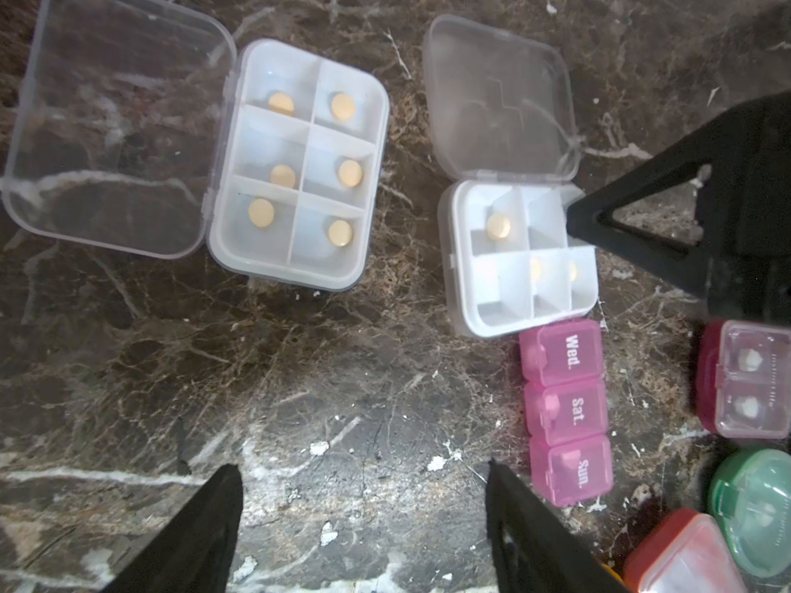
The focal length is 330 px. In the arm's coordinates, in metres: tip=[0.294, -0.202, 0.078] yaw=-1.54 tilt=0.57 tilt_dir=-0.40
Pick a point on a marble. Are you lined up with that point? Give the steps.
Marble: at (91, 373)
Where the gripper would land: (326, 413)
Error right in the image ≈ -0.098 m
Error up in the image ≈ 0.022 m
Image right, in the arm's axes = (cos(yaw), sin(yaw)) = (cos(-1.54), sin(-1.54)) = (0.031, -1.000)
Image up, in the arm's axes = (-sin(yaw), cos(yaw)) = (1.000, 0.031)
Move = error right · image right + error up · image up = -0.098 · (0.031, -1.000) + 0.022 · (1.000, 0.031) = (0.019, 0.099) m
New position = tip + move = (0.294, -0.202) + (0.019, 0.099) = (0.313, -0.103) m
Distance to move = √(0.019² + 0.099²) = 0.101 m
Lined up (within 0.02 m)? 0.101 ≥ 0.02, so no
